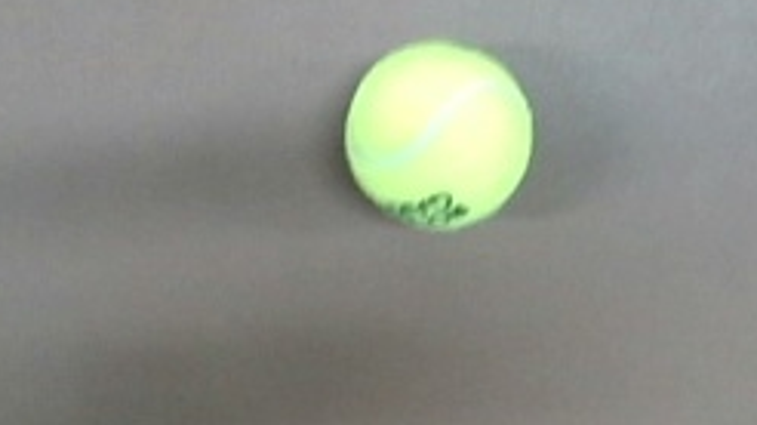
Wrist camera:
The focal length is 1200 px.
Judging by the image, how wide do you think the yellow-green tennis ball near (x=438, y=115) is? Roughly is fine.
Roughly 7 cm
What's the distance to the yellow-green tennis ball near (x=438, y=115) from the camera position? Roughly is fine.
Roughly 41 cm
